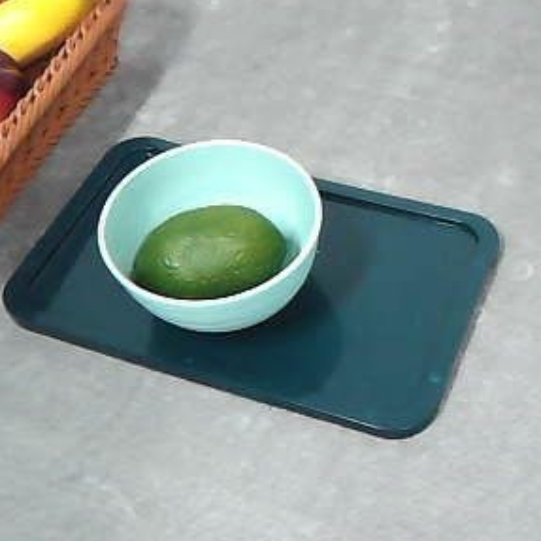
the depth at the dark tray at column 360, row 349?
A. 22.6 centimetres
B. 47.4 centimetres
B
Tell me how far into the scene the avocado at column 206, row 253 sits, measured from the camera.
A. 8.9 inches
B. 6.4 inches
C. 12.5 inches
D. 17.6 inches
D
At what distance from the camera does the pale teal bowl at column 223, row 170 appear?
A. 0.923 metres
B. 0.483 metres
B
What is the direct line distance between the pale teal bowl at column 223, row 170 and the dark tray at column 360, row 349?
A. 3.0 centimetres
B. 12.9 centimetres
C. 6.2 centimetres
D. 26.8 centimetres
B
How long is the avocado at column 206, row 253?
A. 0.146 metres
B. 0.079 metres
B
